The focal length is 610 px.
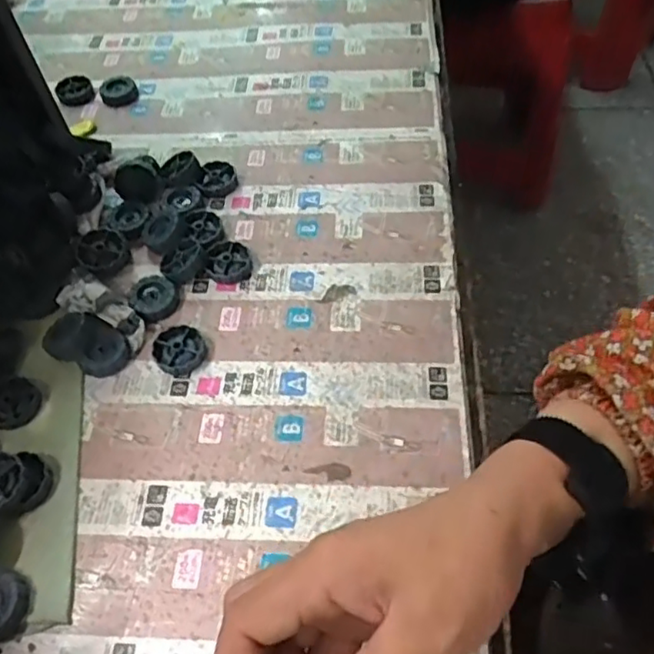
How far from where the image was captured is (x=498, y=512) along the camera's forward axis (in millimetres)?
254

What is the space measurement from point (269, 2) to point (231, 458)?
56.7cm

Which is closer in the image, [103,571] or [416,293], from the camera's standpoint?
[103,571]

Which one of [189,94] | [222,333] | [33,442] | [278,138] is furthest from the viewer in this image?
[189,94]

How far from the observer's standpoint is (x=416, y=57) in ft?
2.071

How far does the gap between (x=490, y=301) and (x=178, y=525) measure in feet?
3.081

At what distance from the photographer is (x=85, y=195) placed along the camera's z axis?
54.5cm

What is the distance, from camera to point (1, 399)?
44.0 centimetres

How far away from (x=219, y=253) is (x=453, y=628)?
358 mm

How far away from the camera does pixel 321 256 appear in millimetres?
511

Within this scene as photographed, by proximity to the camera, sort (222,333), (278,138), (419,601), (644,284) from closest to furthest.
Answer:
(419,601)
(222,333)
(278,138)
(644,284)

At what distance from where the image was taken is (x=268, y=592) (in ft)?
0.808

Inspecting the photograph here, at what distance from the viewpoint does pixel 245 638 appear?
0.798 feet

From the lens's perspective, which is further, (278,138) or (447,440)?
(278,138)

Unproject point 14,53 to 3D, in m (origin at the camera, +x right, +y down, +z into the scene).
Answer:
(-0.263, -0.230, 0.515)

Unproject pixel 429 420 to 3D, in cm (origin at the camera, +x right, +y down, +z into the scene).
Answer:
(7.2, 6.5, 42.8)

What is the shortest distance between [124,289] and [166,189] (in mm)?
109

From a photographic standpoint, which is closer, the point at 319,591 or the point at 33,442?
the point at 319,591

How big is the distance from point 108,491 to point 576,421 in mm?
299

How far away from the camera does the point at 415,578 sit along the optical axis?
23.9 centimetres

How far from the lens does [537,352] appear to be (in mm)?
1204

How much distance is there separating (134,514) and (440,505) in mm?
229

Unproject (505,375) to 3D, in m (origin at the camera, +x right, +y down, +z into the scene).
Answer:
(0.347, 0.095, 1.190)
